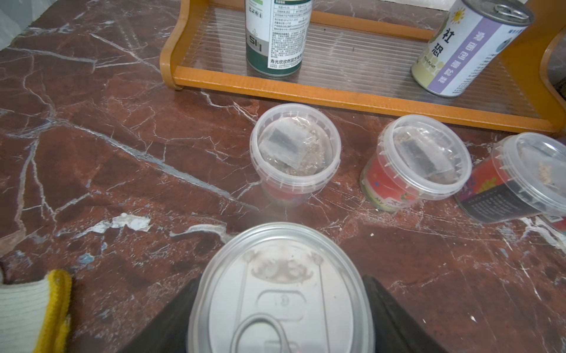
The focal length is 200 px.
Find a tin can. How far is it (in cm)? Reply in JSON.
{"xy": [482, 25], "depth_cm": 20.1}
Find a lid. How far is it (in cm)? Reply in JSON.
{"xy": [510, 12], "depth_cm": 20.4}
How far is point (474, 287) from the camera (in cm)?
17.7
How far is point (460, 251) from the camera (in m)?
0.19
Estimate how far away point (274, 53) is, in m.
0.22
